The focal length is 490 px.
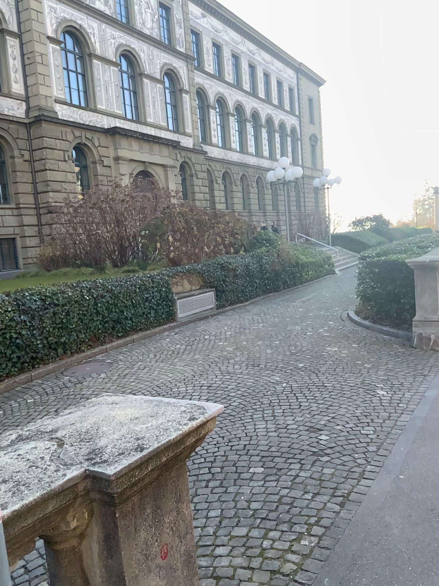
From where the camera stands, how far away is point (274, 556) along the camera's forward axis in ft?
8.34

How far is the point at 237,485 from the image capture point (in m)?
3.43

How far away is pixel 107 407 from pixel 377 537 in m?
1.90

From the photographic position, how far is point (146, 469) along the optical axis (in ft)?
4.35

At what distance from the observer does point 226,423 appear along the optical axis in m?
4.74

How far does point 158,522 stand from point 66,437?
0.38m

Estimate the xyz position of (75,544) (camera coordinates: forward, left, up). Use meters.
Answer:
(1.32, 0.39, -0.70)

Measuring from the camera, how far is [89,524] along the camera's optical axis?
1300 mm

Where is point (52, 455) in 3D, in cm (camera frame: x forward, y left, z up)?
(122, 41, -42)

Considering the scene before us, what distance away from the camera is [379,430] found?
13.6 ft

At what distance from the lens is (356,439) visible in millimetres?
4016

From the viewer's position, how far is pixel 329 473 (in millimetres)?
3455

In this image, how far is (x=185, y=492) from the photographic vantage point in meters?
1.55

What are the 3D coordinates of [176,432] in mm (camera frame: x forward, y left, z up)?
(1381, 120, -413)
